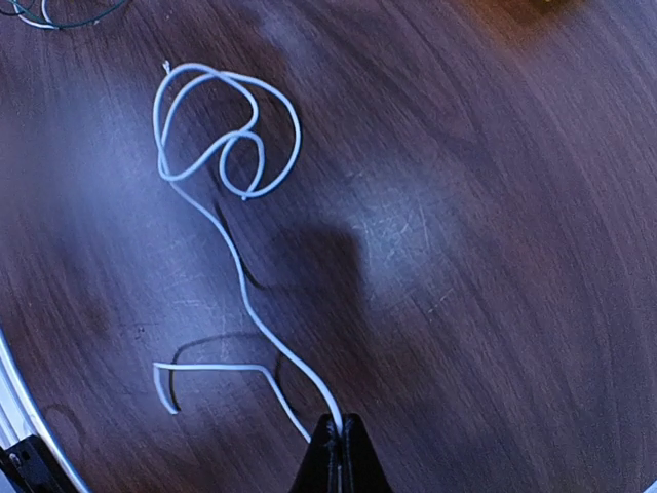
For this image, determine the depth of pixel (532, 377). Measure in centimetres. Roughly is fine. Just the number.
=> 13
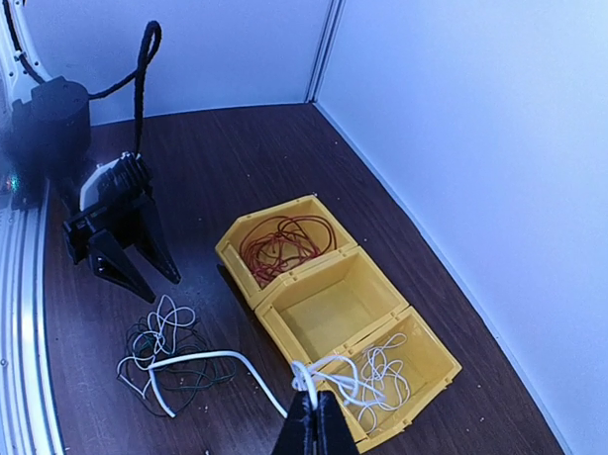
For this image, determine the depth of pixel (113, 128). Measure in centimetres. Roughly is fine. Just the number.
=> 69
